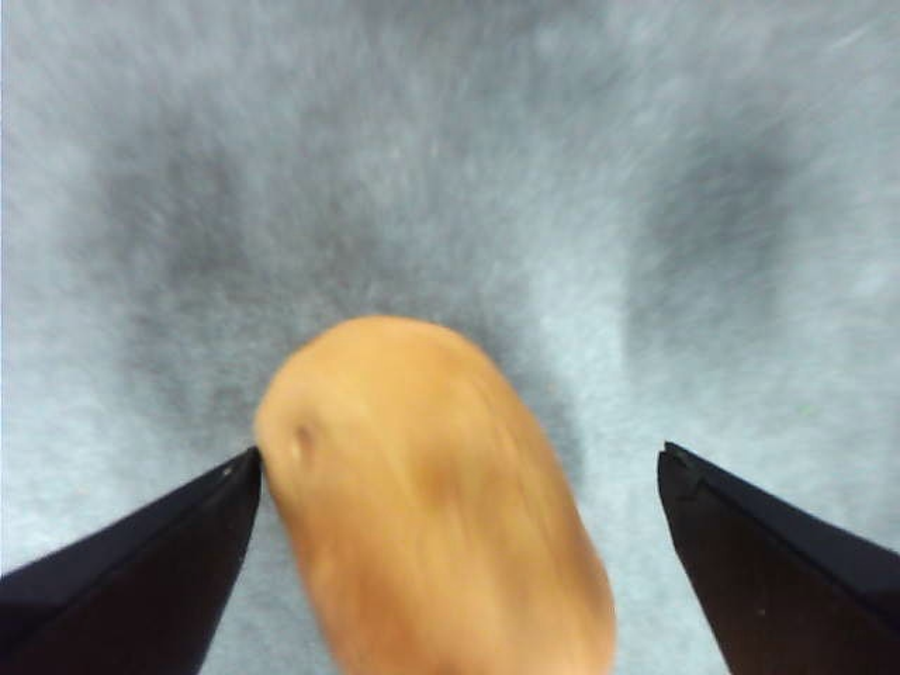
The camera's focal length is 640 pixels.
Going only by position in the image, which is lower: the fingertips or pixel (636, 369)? The fingertips.
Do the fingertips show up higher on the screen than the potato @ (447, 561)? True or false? True.
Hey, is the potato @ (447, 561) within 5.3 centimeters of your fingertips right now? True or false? True.
